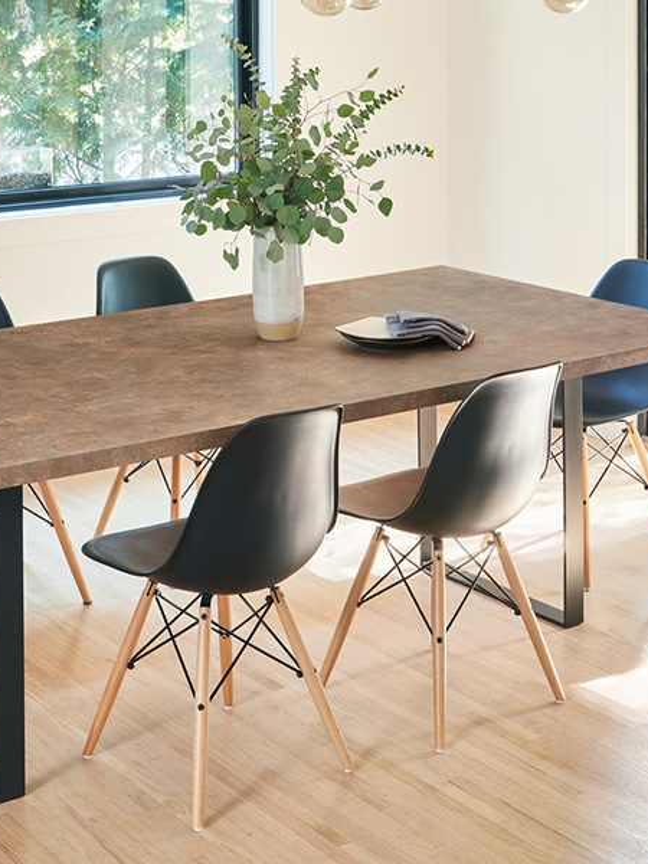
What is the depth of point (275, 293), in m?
3.67
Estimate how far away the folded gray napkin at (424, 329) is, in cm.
362.7
